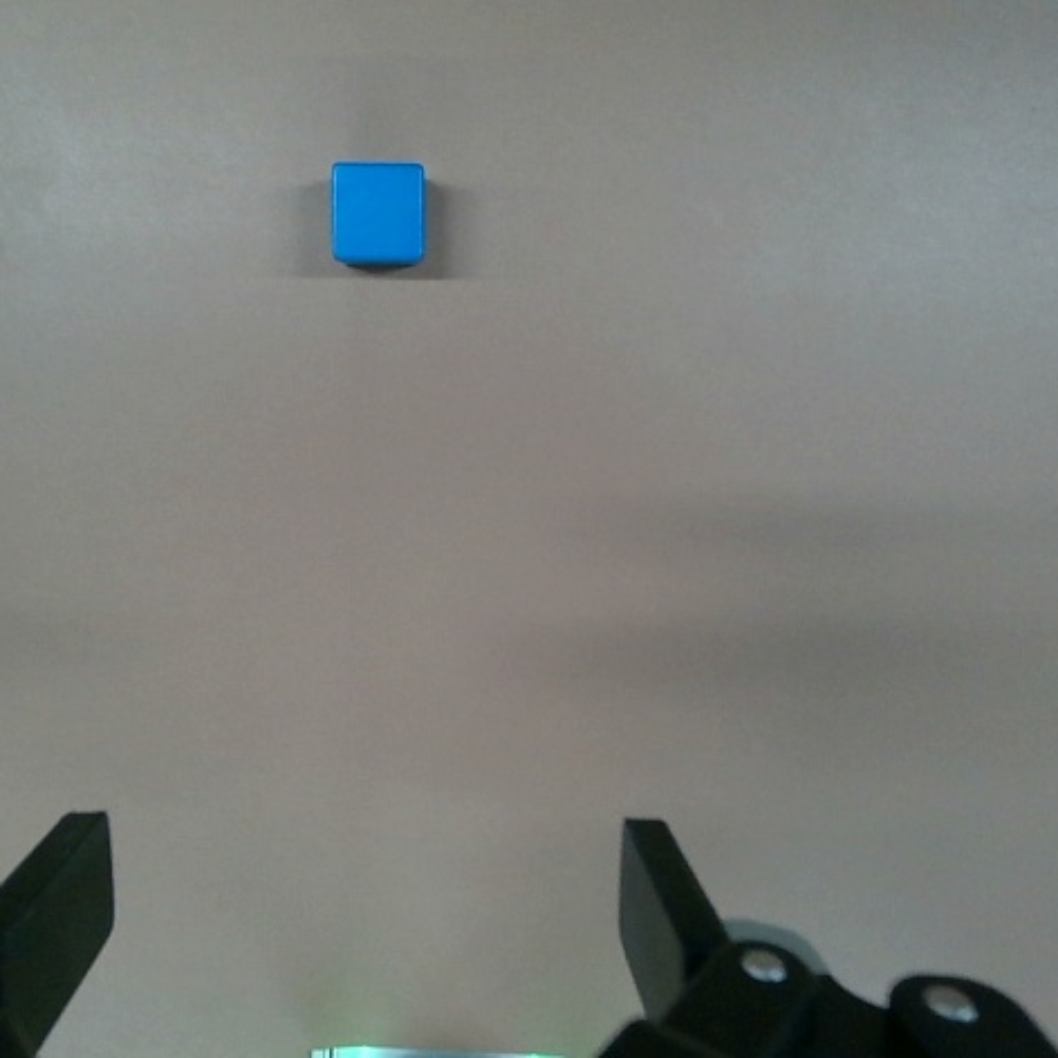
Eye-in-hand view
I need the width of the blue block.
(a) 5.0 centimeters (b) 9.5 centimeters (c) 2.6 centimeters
a
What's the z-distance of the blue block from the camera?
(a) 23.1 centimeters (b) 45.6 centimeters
b
